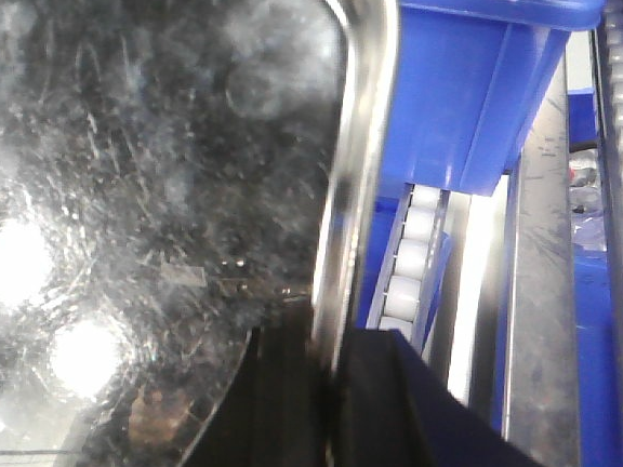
Prompt: Could you check which is nearer to the camera, point (403, 407) or point (211, 249)? Answer in JSON.
Response: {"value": "point (403, 407)"}

Prompt: I want to know how far point (335, 252) is from the camera. Answer in mm. Answer in JSON.
Response: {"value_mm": 115}

Prompt: depth check: point (148, 154) beyond point (268, 429)? Answer in JSON.
Response: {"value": true}

Prompt: From the camera, how far is point (98, 274), in mm? Answer in JSON.
Response: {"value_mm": 166}

Prompt: Estimate the distance from the camera to point (302, 269). Answer in mm. Answer in JSON.
Response: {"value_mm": 149}

Prompt: Calculate the distance from point (302, 269) to point (403, 407). Answer in mm. Answer in JSON.
Response: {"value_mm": 70}

